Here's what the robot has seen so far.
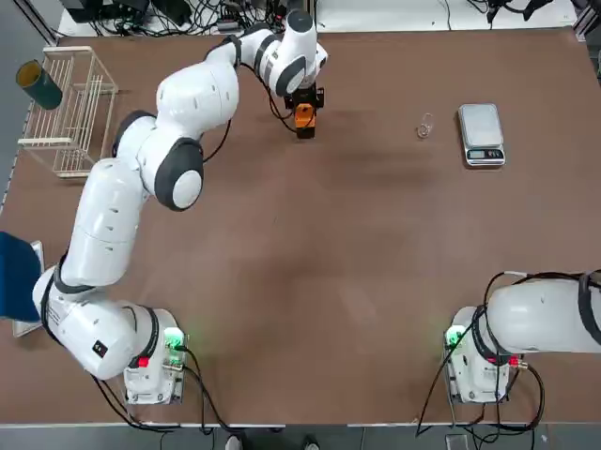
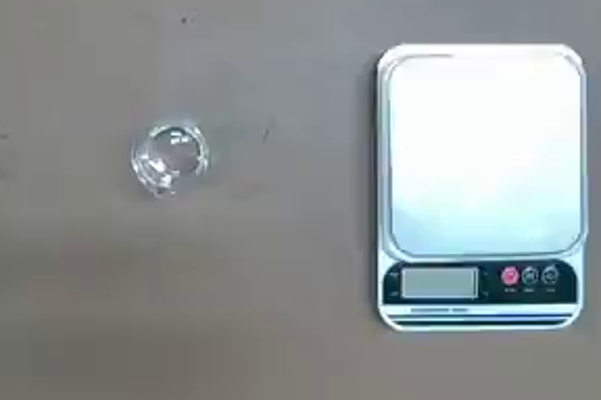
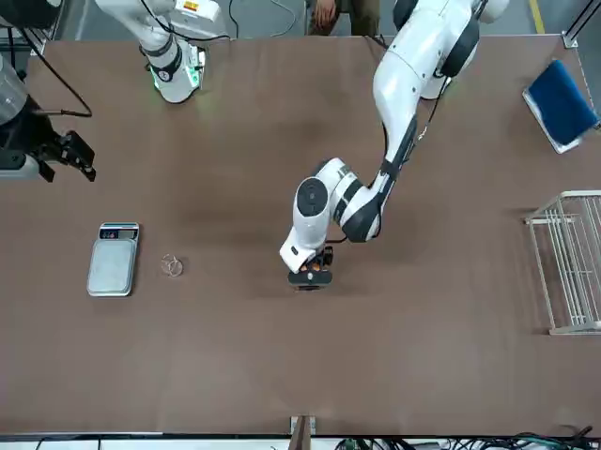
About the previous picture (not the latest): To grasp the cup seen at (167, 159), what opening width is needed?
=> Somewhere near 6 centimetres.
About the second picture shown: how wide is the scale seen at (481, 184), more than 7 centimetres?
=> yep
